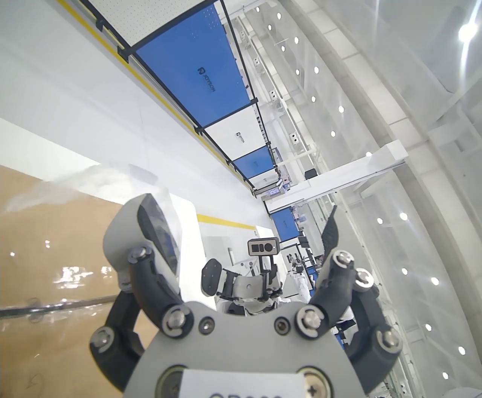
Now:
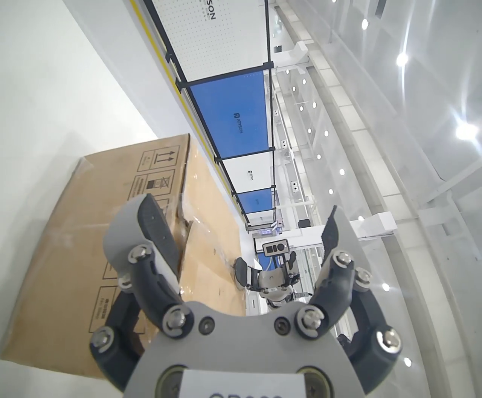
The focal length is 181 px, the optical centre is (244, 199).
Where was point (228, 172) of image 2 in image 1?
[215, 141]
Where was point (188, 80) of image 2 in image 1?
[130, 44]
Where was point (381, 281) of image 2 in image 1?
[399, 211]
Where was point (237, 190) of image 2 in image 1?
[231, 158]
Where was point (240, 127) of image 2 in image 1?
[211, 85]
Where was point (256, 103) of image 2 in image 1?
[220, 49]
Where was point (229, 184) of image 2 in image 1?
[221, 153]
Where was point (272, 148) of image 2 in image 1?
[254, 100]
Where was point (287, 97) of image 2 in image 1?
[265, 39]
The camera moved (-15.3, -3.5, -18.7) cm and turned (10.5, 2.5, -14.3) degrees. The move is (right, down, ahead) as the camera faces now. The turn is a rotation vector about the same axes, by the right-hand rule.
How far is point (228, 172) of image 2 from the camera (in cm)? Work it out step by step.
Match in image 1: (215, 141)
Lens distortion: small
Without the rotation = (215, 141) rotated by (-10.5, -2.5, 14.3) degrees = (219, 169)
Disparity in x = 219 - 228 = -9 px, too small to triangulate
Depth: about 364.4 cm
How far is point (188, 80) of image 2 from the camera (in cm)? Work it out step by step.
Match in image 1: (130, 44)
Lens distortion: too large to triangulate
Depth: about 210.4 cm
